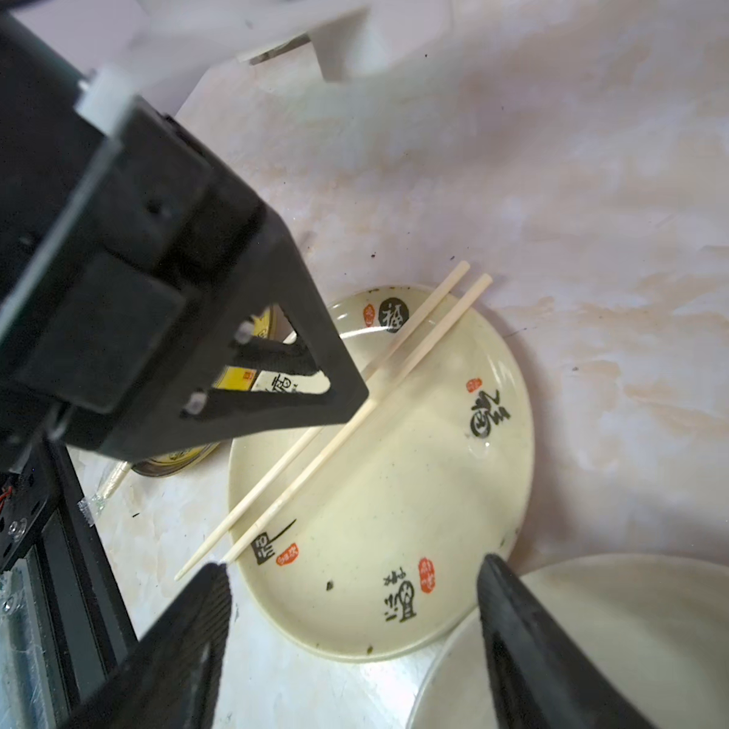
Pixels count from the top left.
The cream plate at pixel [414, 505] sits 0.079 metres from the gripper's fingertips.
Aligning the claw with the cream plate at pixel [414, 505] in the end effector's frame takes 0.025 metres right and 0.041 metres down.
